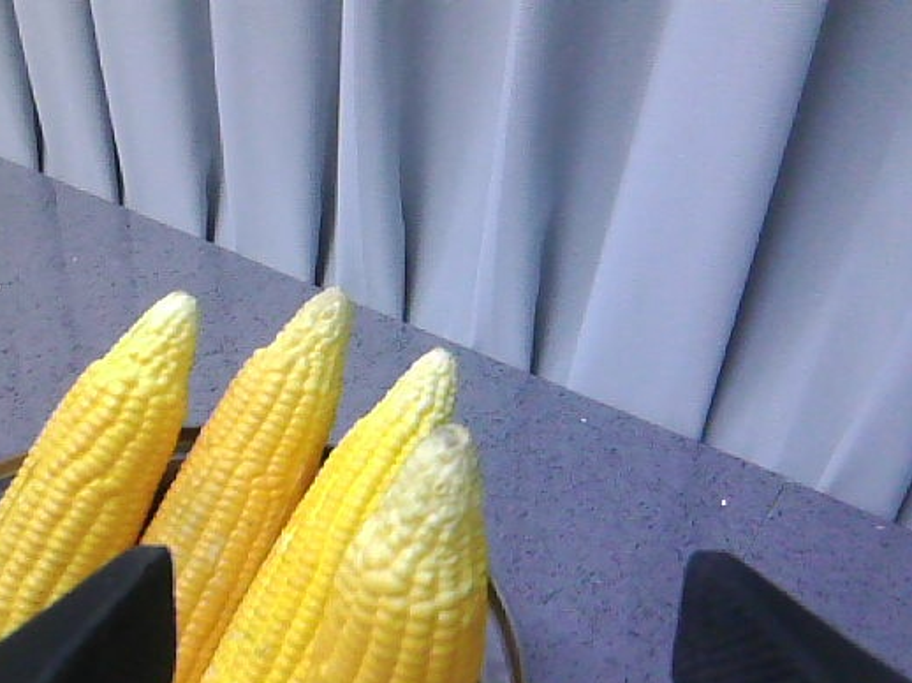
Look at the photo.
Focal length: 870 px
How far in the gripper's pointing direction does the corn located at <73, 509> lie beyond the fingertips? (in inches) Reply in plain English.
The approach-axis offset between the TCP and the corn located at <73, 509> is 6.1 in.

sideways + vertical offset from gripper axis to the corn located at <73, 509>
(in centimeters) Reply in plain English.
To line the gripper up with the corn located at <73, 509> in its own frame, it should move 11.7 cm to the left and 6.7 cm down.

